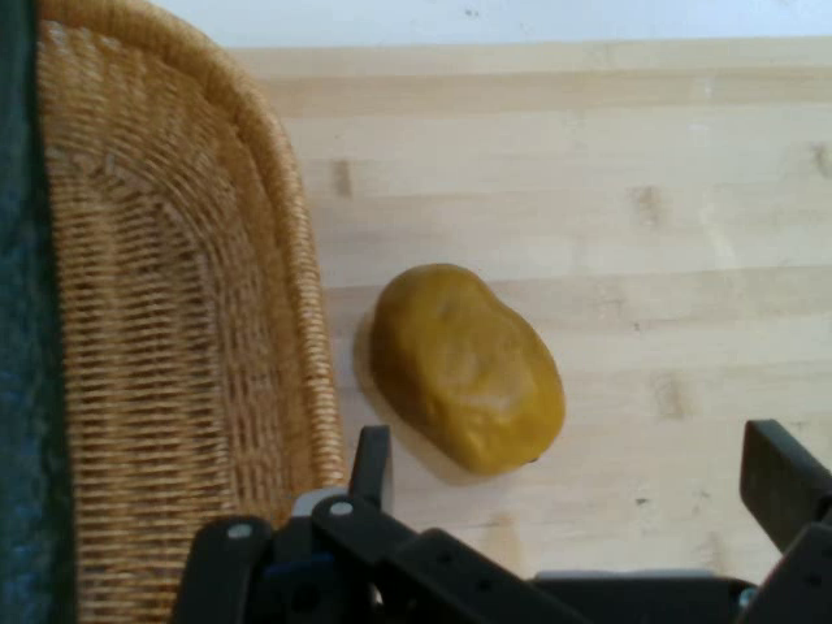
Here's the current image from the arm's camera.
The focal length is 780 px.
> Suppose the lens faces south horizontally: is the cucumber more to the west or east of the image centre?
east
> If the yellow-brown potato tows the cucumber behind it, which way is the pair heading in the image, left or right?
right
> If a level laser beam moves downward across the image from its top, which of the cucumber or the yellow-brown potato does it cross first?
the yellow-brown potato
